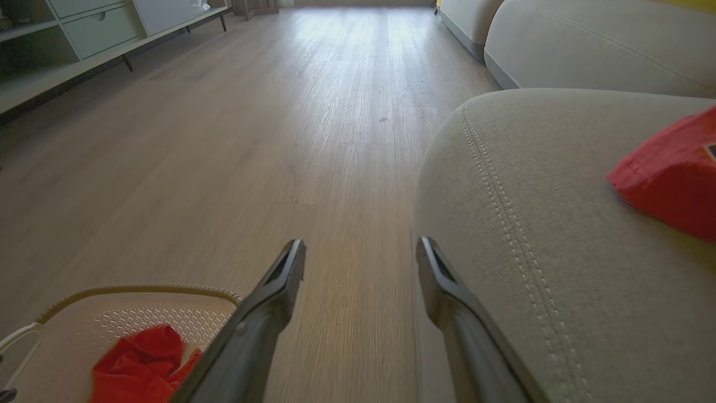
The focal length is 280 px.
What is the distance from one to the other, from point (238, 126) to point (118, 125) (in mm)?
494

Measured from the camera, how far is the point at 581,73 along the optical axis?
668 millimetres

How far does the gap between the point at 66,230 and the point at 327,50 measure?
151.1 centimetres

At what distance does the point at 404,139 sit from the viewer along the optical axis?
0.925 m

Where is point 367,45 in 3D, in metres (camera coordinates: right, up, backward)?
(0.063, 0.985, -1.745)

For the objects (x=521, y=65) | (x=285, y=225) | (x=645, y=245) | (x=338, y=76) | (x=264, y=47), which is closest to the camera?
(x=645, y=245)

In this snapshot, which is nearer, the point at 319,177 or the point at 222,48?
the point at 319,177

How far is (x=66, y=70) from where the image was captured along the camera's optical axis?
101.3 cm

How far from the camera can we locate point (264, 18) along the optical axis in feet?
8.016

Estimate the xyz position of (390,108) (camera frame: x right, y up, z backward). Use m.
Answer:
(0.130, 0.365, -1.094)

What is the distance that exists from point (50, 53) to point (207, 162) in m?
0.928

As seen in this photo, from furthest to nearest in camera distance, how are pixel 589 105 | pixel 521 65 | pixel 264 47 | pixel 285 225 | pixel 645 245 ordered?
pixel 264 47 > pixel 521 65 > pixel 285 225 > pixel 589 105 > pixel 645 245

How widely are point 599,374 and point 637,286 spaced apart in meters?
0.052

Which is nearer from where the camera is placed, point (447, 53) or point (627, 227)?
point (627, 227)

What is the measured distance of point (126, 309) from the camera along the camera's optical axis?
357mm

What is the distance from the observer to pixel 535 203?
0.664ft

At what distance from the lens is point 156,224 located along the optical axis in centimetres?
66.7

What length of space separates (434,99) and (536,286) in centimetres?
110.7

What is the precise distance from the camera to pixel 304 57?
1.584m

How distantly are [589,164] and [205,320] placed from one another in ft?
1.474

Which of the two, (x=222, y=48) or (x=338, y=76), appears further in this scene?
(x=222, y=48)

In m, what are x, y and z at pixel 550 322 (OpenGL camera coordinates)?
(0.106, -0.067, -0.150)

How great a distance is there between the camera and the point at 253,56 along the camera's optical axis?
1638 millimetres
